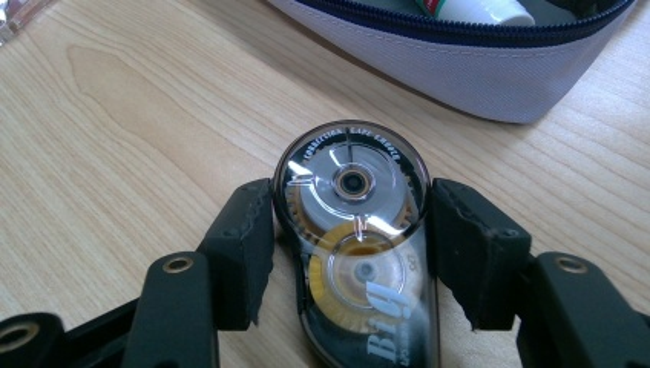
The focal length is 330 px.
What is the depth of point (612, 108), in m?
0.135
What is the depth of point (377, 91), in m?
0.141
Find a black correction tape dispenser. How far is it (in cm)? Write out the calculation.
Pixel: (350, 184)
Edge pixels: (293, 249), (424, 241)
Apparent size = √((424 − 293)² + (249 − 241)²) = 131 px
True size ≈ 3.4 cm
Depth = focal length × true size / apparent size = 330 × 3.4 / 131 = 8.6 cm
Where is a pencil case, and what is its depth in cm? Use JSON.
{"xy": [500, 71], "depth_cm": 11.1}
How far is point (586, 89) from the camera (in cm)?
14.0
